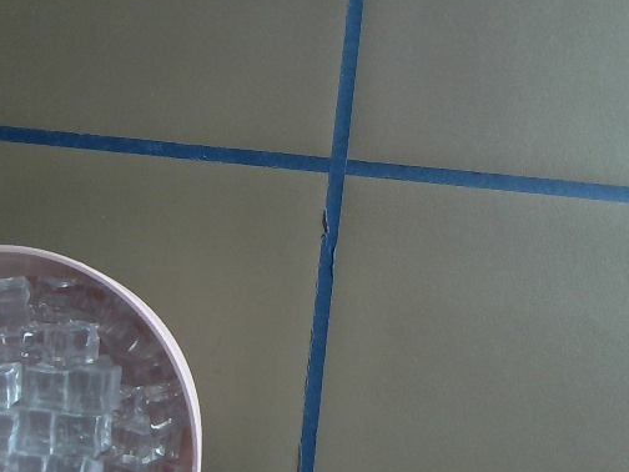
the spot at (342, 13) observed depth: 0.379 m
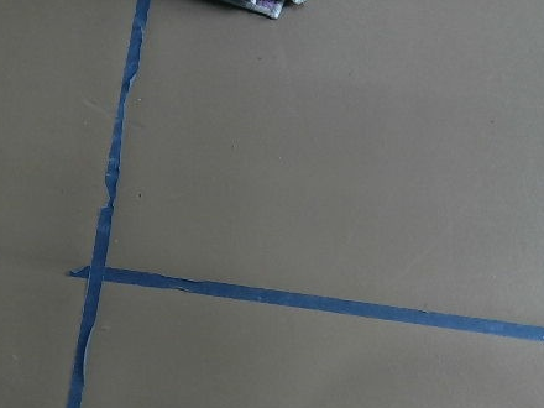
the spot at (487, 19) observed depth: 0.416 m
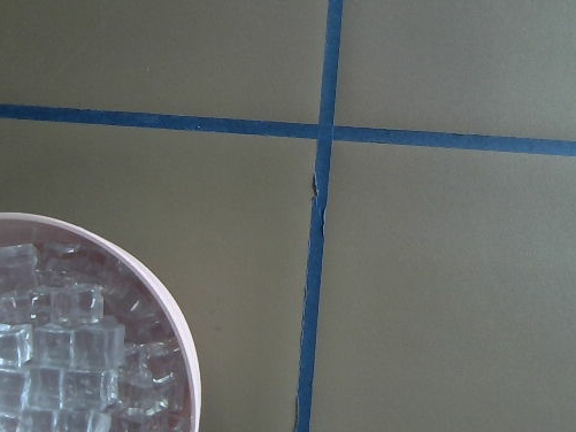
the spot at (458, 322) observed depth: 0.356 m
